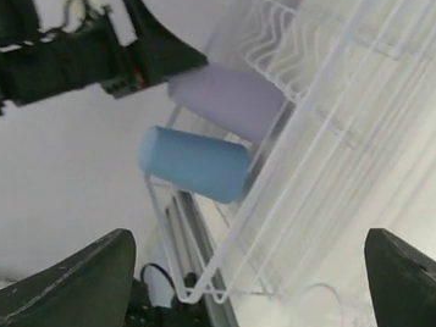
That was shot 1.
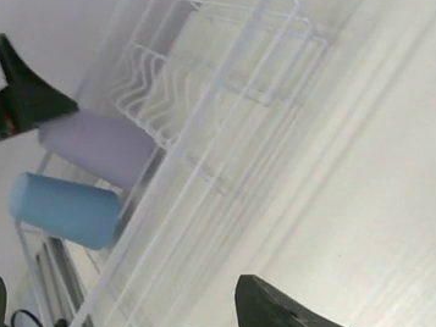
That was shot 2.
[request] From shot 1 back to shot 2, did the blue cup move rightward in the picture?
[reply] no
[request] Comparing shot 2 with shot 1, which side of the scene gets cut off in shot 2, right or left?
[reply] left
